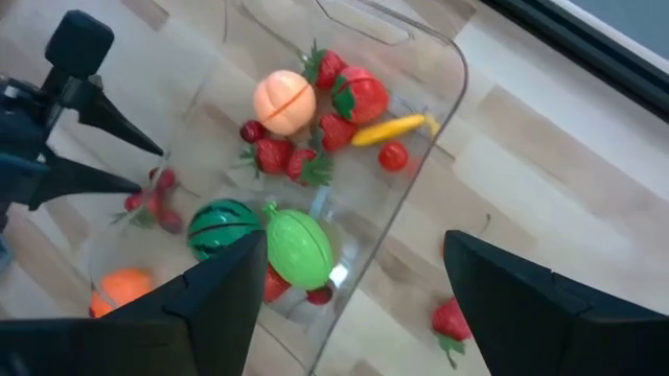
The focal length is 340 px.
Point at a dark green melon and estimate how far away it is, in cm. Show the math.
Location: (224, 230)
Edge pixels: (188, 243), (249, 208)
Size in the image = √((249 − 188)² + (243 − 208)²) = 70 px
True size ≈ 5.4 cm
Distance from the camera = focal length × true size / size in the image = 340 × 5.4 / 70 = 26.2 cm
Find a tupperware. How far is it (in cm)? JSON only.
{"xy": [378, 193], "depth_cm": 30.9}
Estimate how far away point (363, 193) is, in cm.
31.1
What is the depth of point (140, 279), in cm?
31.7
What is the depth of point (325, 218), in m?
0.314
